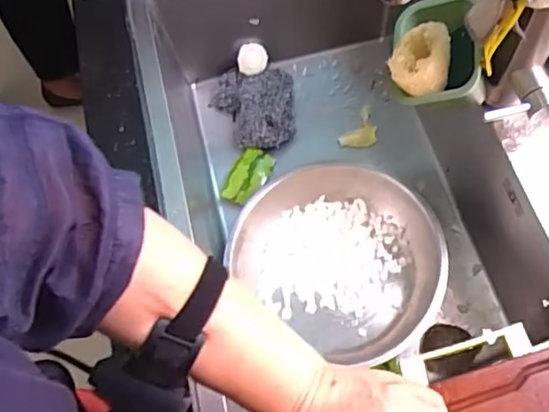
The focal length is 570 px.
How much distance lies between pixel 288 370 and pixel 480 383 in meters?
0.19

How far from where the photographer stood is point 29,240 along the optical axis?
1.155 feet

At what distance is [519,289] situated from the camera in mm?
766

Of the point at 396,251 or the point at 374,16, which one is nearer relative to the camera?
the point at 396,251

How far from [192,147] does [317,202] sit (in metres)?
0.21

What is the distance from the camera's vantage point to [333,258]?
79.7 cm

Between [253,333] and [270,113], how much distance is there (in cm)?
46.9

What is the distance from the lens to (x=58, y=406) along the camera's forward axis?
32.3cm

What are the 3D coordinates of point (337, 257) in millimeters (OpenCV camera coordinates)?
(90, 66, 799)

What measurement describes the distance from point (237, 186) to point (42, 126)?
473mm

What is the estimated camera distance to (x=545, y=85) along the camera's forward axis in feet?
1.79

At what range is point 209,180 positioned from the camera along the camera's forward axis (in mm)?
883

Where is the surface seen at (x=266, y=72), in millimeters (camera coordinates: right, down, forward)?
(-10, -211, 890)

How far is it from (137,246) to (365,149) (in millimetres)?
549

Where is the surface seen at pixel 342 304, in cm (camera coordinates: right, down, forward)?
(9.4, 12.3, 77.4)

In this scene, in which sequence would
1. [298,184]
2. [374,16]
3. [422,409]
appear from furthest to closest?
1. [374,16]
2. [298,184]
3. [422,409]

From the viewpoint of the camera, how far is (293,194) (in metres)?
0.81

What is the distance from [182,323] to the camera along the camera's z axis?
0.42 meters

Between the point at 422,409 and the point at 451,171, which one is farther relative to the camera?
the point at 451,171

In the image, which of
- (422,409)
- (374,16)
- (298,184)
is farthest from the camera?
(374,16)

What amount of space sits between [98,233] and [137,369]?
0.12 m

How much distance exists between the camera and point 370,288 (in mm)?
780
